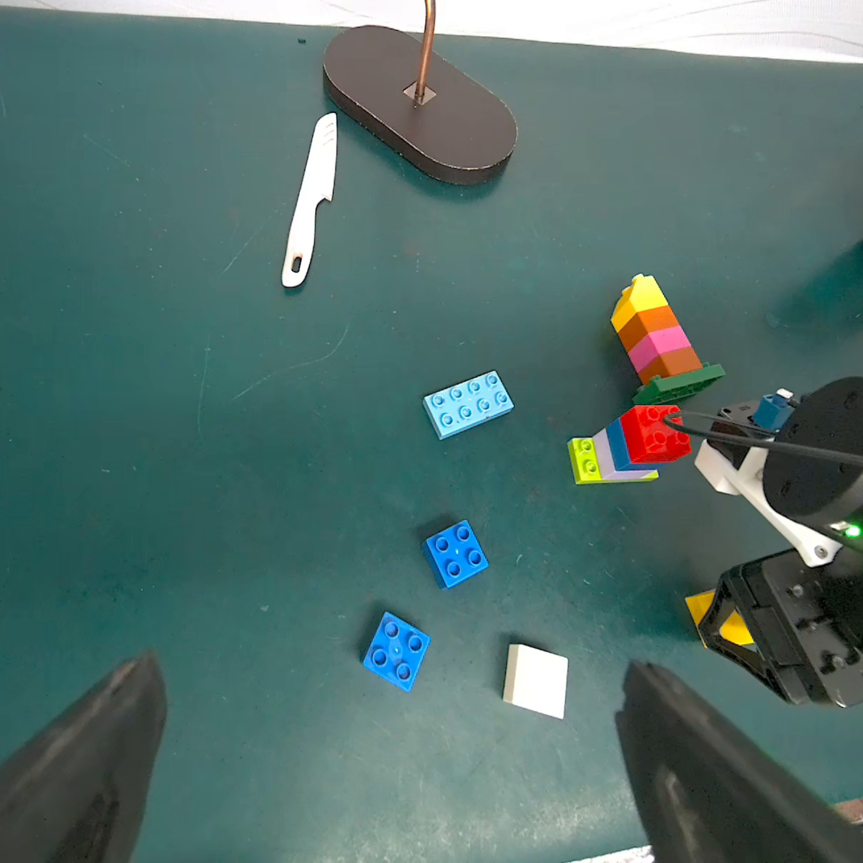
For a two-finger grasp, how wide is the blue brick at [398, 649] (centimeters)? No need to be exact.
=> 3
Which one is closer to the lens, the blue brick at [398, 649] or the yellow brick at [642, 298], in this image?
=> blue brick
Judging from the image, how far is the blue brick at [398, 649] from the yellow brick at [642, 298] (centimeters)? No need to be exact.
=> 32
